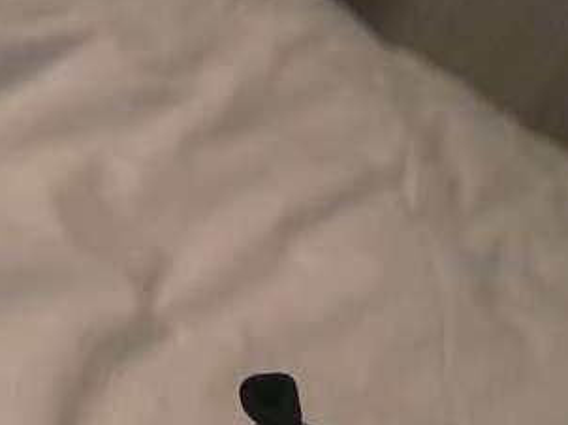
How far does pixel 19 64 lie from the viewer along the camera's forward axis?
445 millimetres

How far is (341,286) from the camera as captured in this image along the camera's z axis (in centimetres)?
43.6

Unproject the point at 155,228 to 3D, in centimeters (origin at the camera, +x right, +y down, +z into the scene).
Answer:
(-6.8, 0.9, 38.8)

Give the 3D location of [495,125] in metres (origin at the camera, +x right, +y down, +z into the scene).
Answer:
(0.345, -0.141, 1.253)

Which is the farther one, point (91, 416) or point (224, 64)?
point (224, 64)

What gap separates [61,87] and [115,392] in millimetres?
252

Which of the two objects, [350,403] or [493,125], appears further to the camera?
[493,125]

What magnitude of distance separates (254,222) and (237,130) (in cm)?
12.4

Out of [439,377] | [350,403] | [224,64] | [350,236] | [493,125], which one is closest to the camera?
[350,403]

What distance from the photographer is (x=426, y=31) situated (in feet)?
11.134

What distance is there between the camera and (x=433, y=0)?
3.343 m

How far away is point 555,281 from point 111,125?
0.431m

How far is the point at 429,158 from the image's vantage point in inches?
30.87

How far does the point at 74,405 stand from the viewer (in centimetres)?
24.8

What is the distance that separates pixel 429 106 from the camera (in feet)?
3.441

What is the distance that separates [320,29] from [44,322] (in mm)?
832

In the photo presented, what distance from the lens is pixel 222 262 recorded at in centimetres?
39.5

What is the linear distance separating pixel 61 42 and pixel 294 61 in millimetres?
355

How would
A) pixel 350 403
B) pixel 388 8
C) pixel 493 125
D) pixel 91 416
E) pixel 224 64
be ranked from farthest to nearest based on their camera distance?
pixel 388 8 > pixel 493 125 > pixel 224 64 > pixel 350 403 > pixel 91 416

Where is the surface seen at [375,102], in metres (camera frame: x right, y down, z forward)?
(0.100, -0.121, 0.843)

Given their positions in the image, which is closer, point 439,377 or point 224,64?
point 439,377

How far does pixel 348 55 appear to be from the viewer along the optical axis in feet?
3.284

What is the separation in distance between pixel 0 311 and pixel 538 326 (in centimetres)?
41.3
